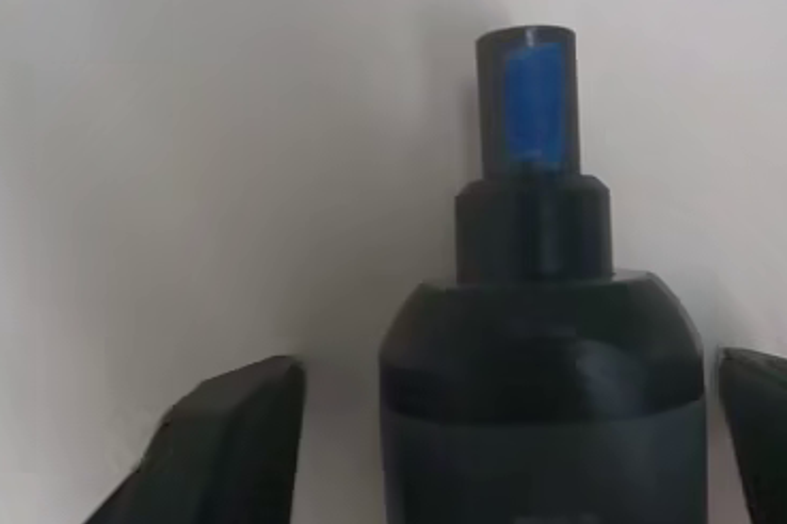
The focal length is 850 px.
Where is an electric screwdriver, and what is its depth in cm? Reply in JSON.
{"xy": [542, 497], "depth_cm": 7.8}
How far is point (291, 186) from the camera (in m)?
0.091
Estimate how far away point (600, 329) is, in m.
0.081
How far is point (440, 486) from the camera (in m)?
0.081
